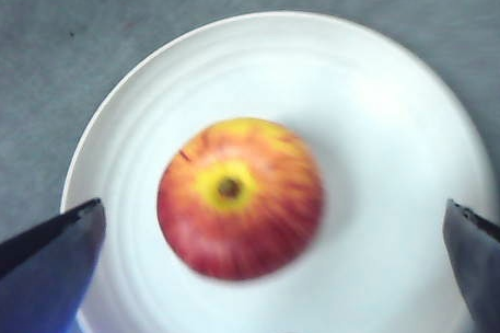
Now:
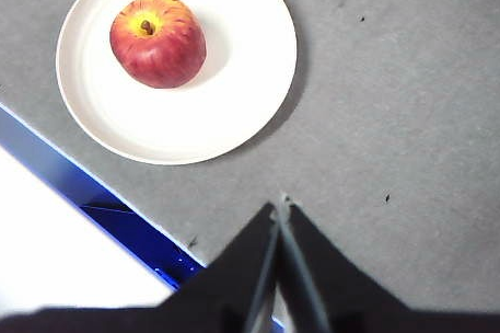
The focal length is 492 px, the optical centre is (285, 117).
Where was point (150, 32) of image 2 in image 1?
[234, 199]
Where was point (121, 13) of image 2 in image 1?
[183, 155]
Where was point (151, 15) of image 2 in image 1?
[239, 168]
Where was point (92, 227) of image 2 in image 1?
out of view
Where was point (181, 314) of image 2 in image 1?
on the gripper
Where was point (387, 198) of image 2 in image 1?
out of view
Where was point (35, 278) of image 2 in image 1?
out of view
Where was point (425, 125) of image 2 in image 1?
out of view
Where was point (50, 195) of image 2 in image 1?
out of view
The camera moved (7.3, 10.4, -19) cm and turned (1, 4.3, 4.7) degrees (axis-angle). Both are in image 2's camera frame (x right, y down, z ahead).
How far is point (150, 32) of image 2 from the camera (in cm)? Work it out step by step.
Match in image 1: (234, 199)
Lens distortion: small
With the camera's turn undone = (234, 199) rotated by (-1, -4.3, -4.7) degrees = (204, 214)
Shift in y = 214 − 32 = 182 px
Pixels from centre = 214 − 117 = 97 px
Depth = (focal length × move down − pixels from centre × move ahead) ÷ shift = (492 × 10.4 − 97 × (-19)) ÷ 182 = (5116.8 − (-1843)) ÷ 182 = 6959.8 ÷ 182 = 38.2 cm
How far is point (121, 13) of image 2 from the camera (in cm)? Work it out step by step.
Match in image 1: (183, 155)
Lens distortion: small
With the camera's turn undone = (183, 155) rotated by (-1, -4.3, -4.7) degrees = (148, 174)
Shift in y = 174 − 13 = 161 px
Pixels from centre = 174 − 117 = 57 px
Depth = (focal length × move down − pixels from centre × move ahead) ÷ shift = (492 × 10.4 − 57 × (-19)) ÷ 161 = (5116.8 − (-1083)) ÷ 161 = 6199.8 ÷ 161 = 38.5 cm
